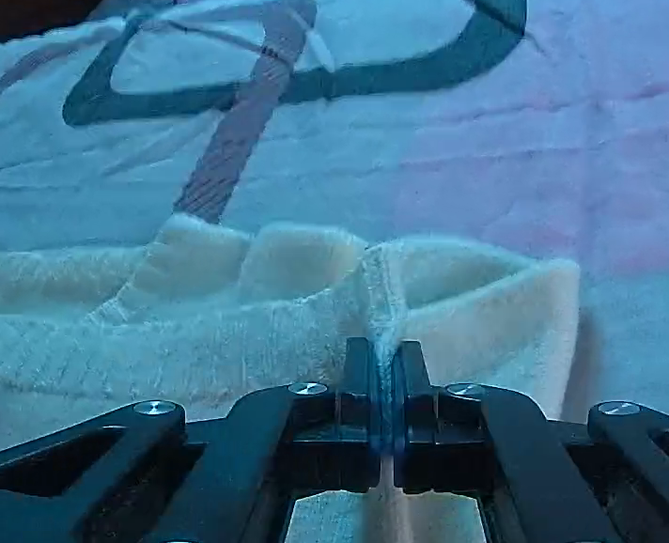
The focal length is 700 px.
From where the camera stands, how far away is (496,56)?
264 millimetres

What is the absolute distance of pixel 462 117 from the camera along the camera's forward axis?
9.74 inches

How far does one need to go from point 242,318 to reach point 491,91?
5.17 inches

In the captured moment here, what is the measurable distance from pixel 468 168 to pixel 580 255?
0.056 meters

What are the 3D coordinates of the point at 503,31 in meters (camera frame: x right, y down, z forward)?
(0.070, -0.099, 0.274)

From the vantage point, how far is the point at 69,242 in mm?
283

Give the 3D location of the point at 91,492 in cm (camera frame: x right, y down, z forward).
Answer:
(-2.6, 2.4, 7.0)

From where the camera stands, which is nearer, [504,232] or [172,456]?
[172,456]

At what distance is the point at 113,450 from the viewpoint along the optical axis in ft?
0.263

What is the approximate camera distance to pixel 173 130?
31.2cm

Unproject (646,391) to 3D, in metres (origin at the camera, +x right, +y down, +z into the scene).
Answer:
(0.074, 0.030, 0.156)

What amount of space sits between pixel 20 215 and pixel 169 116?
8.7cm

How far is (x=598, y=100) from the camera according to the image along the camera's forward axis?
0.227 m

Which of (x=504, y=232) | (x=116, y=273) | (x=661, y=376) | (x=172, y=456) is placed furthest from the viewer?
(x=116, y=273)

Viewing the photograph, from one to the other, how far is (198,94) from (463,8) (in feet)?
0.431

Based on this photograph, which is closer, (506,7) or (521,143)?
(521,143)

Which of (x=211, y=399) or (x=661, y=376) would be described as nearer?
(x=661, y=376)

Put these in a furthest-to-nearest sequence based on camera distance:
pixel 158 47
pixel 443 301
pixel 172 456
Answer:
pixel 158 47, pixel 443 301, pixel 172 456

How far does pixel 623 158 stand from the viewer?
206 mm

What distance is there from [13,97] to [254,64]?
7.53 inches

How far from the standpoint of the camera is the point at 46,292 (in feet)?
0.853

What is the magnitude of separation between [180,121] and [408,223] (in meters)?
0.143

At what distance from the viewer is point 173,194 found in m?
0.280
